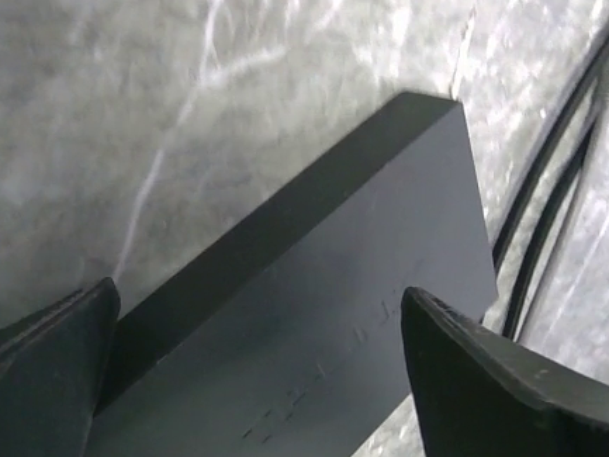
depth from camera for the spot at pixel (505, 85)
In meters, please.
0.235 meters, roughly.
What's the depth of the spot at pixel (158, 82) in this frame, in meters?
Maybe 0.141 meters.
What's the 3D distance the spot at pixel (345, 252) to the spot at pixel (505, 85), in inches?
Around 4.7 inches, point to point.
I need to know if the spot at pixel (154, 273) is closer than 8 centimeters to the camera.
no
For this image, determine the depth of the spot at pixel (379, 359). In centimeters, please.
Approximately 19.4 centimeters.
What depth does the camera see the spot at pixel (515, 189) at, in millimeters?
Depth: 268 millimeters.
